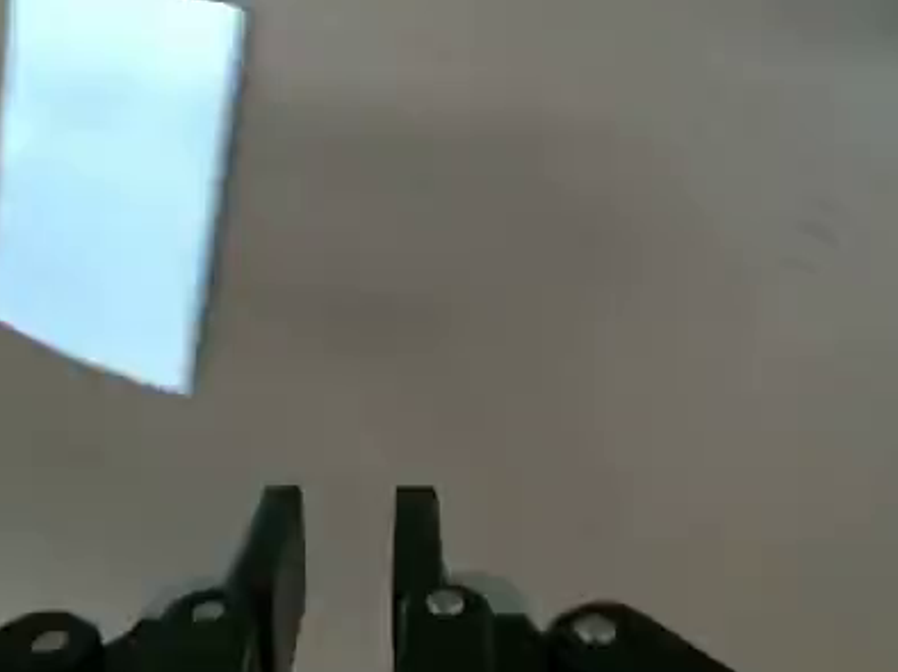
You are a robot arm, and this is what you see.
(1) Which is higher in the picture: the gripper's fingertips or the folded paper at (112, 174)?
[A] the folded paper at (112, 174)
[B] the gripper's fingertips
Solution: A
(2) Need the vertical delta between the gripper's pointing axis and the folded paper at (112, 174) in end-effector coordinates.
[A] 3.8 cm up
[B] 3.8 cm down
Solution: A
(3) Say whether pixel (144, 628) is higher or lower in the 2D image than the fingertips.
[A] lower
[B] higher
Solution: A
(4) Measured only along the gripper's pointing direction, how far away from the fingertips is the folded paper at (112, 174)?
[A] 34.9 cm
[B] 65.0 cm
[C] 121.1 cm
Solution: A
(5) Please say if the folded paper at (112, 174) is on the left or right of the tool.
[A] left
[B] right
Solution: A
